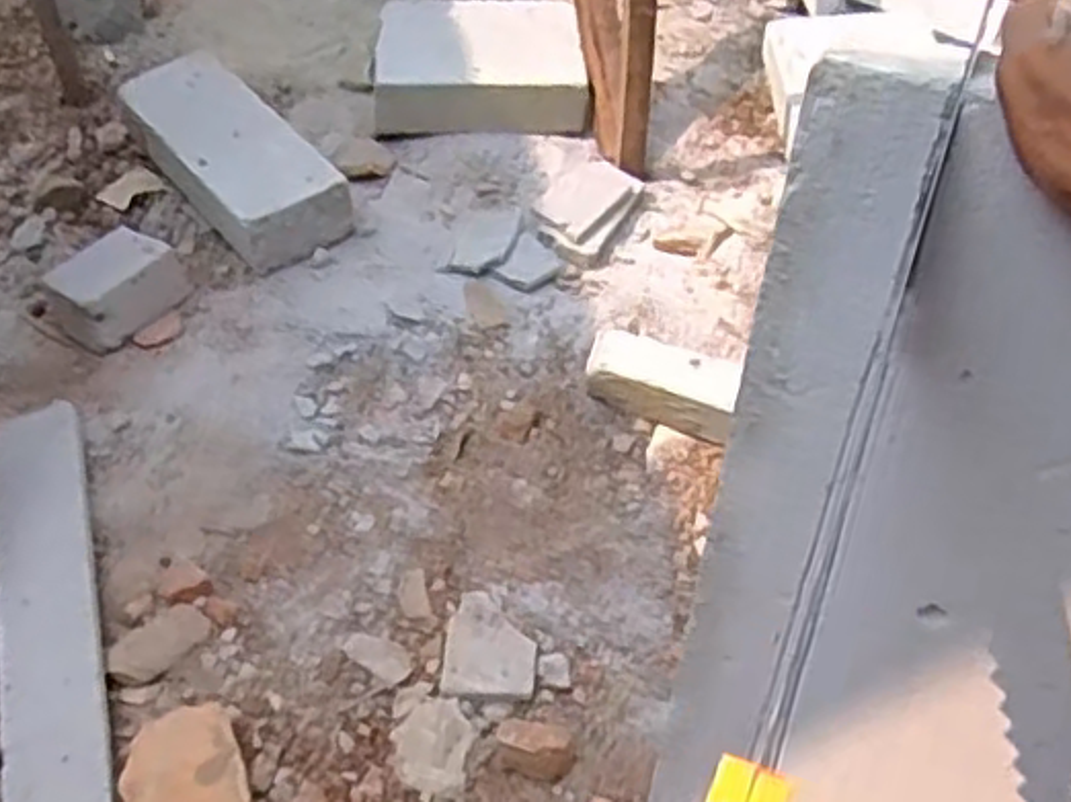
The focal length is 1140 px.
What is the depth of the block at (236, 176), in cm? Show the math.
Edge pixels: (148, 70), (326, 247)
Real span ≈ 29.1 cm
Span in pixels = sqrt((326 - 148)^2 + (247 - 70)^2) = 251 px
Distance = focal length * real span / span in pixels = 1140 * 29.1 / 251 = 132.2 cm
